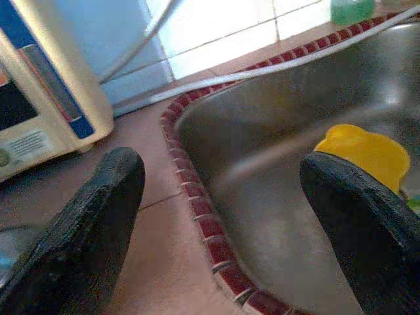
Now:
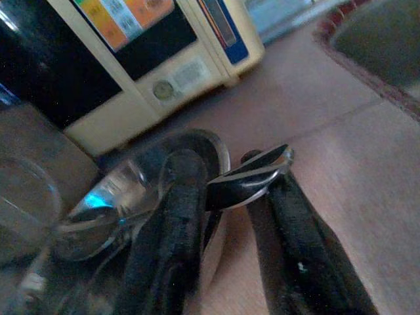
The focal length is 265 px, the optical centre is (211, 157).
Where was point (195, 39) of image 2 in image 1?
[36, 114]
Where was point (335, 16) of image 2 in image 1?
[184, 100]
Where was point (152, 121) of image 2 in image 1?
out of view
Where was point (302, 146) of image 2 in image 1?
hidden
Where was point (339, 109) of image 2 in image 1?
[156, 197]
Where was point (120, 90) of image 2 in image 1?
out of view
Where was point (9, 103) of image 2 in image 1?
out of view
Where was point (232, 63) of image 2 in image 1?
[79, 137]
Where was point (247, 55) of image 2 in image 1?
[94, 131]
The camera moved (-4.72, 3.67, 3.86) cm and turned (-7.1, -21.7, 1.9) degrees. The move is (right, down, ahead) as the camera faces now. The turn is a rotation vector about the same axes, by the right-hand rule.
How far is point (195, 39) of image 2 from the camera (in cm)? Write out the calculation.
In image 1: (36, 114)
Lens distortion: small
With the camera's turn undone = (36, 114) rotated by (7.1, 21.7, -1.9) degrees = (152, 92)
Parallax in y = 92 - 39 = 53 px
Pixels from centre = 92 - 157 = -65 px
Depth = (focal length × move down - pixels from centre × move ahead) / parallax = (265 × 3.67 - (-65) × 3.86) / 53 = (972.55 - (-250.9)) / 53 = 1223.45 / 53 = 23.1 cm
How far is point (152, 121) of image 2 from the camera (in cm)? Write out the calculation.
In image 1: out of view, so can't triangulate
Depth ≈ 27.2 cm
